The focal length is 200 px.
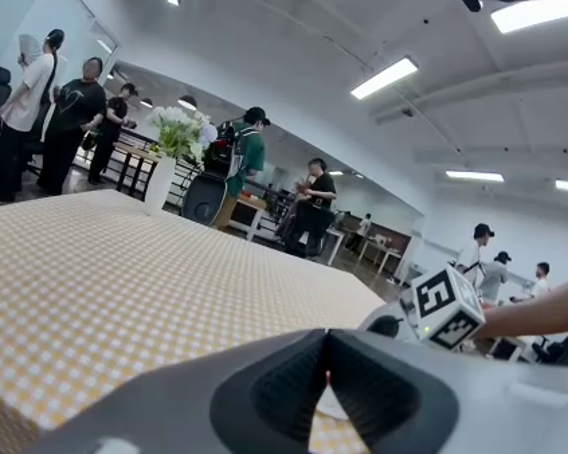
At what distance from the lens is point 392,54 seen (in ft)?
6.914

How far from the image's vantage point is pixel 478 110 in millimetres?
1921

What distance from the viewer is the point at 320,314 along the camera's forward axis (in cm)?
48.1

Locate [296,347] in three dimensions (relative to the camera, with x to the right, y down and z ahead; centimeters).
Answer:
(0.4, 5.5, 8.4)

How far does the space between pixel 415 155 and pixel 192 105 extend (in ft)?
17.658

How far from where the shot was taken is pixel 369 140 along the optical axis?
3.860 meters

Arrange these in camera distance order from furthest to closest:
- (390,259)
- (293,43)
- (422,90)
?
(390,259), (293,43), (422,90)

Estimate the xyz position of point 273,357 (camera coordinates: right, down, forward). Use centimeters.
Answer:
(-0.6, 5.5, 7.8)

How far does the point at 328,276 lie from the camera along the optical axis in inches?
33.66

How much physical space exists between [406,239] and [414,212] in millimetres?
775

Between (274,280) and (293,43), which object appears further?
(293,43)

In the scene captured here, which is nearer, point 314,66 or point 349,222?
point 314,66

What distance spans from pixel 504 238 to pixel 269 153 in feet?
21.325

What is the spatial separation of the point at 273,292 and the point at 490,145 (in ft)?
14.201

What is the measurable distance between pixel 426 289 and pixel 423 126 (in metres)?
4.285

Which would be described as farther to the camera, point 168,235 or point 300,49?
point 300,49

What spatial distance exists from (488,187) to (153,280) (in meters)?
5.291

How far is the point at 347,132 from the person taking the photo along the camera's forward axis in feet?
12.277

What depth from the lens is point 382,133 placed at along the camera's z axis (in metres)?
3.858

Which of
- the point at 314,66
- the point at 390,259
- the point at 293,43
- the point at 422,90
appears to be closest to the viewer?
the point at 422,90

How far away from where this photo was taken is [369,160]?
3962 mm

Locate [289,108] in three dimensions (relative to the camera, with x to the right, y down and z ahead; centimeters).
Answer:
(4.1, -219.9, 344.9)

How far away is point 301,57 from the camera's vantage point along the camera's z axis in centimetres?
312.5
